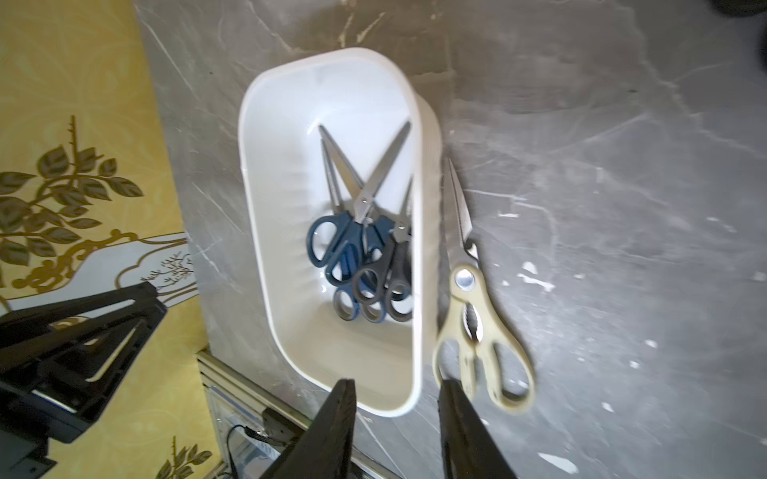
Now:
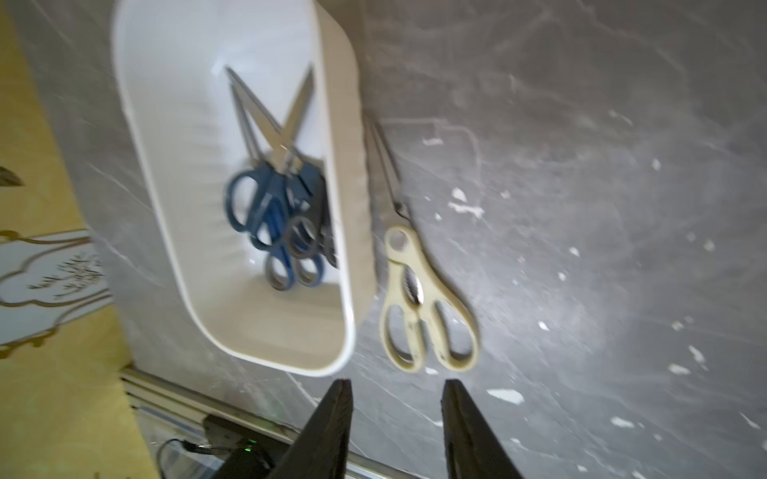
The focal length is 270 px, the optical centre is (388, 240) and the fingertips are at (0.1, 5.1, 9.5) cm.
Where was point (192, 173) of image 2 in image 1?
[284, 214]
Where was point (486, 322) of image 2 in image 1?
[546, 388]
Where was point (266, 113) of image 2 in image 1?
[350, 168]
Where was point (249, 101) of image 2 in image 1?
[337, 155]
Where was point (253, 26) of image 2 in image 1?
[348, 94]
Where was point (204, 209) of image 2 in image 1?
[291, 245]
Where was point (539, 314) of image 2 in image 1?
[603, 396]
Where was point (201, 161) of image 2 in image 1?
[292, 203]
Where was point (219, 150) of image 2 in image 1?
[306, 194]
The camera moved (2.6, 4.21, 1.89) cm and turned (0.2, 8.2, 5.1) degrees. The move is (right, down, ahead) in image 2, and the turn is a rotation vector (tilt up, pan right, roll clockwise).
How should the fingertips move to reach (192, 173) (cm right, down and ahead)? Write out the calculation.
Match in image 1: (284, 214)
Lens distortion: small
With the camera's turn undone = (284, 214) rotated by (-0.2, -8.2, -5.1) degrees = (235, 225)
Shift in y = 225 - 173 = 52 px
Pixels from centre = 225 - 240 = -15 px
Depth = (focal length * move down - pixels from centre * move ahead) / shift = (270 * 4.21 - (-15) * 1.89) / 52 = (1136.7 - (-28.35)) / 52 = 1165.05 / 52 = 22.4 cm
Right of the camera: about -16.4 cm
Down from the camera: about -5.3 cm
From the fingertips = (right, down, depth) - fingertips = (-16.4, -5.3, 22.4) - (0.1, 5.1, 9.5) = (-16.5, -10.4, 12.9) cm
Is that point where the fingertips would close? no
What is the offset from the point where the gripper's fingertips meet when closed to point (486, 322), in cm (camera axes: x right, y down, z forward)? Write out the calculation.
Match in image 1: (546, 388)
Lens distortion: small, but non-square pixels can throw off triangulation
Estimated depth: about 21.3 cm
Right of the camera: about 7.7 cm
Down from the camera: about 6.0 cm
From the fingertips = (right, down, depth) - fingertips = (7.7, 6.0, 21.3) - (0.1, 5.1, 9.5) = (7.6, 0.9, 11.8) cm
Is that point where the fingertips would close? no
